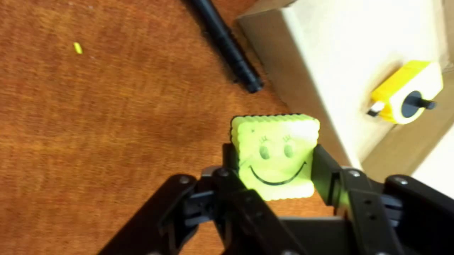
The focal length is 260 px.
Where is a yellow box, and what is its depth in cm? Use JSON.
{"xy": [276, 162], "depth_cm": 14.8}
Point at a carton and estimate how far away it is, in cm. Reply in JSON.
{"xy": [287, 63], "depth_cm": 18.6}
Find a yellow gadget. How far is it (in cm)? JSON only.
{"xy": [406, 92], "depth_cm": 26.8}
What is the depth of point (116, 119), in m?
0.18
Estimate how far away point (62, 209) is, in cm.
18.1
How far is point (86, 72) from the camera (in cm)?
16.4
